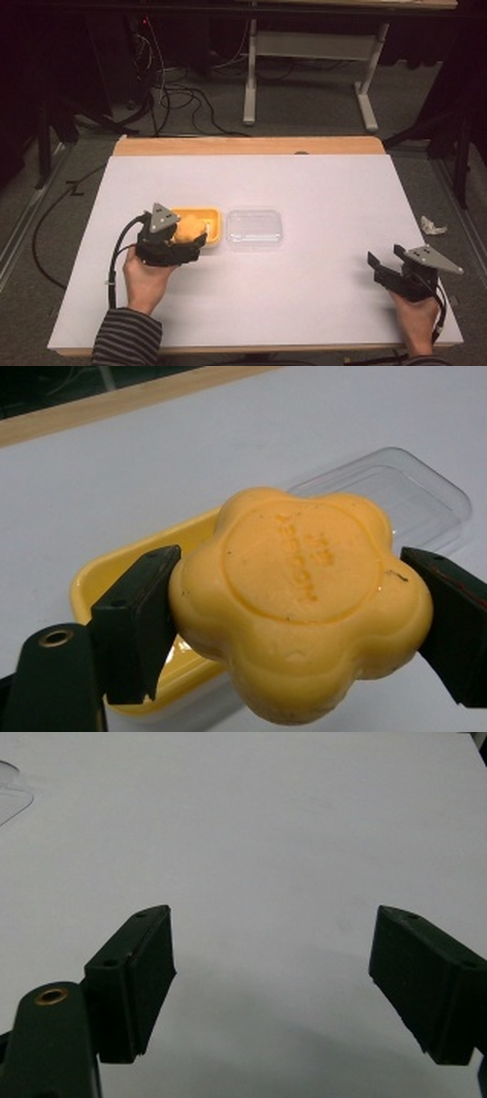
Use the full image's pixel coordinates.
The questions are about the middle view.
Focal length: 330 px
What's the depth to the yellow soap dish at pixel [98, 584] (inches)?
The camera is separated from the yellow soap dish at pixel [98, 584] by 7.6 inches.
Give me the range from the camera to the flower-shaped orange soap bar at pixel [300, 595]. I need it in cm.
Measured from the camera, the flower-shaped orange soap bar at pixel [300, 595] is 6.8 centimeters away.
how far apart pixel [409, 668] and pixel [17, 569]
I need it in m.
The 3D distance between pixel [409, 668] and pixel [17, 569] comes to 0.263 meters.
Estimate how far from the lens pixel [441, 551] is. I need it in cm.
Relative to the camera, pixel [441, 551] sits at a depth of 23.6 centimeters.
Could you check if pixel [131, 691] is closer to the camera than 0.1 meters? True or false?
true
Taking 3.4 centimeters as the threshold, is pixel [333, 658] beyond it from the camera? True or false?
true
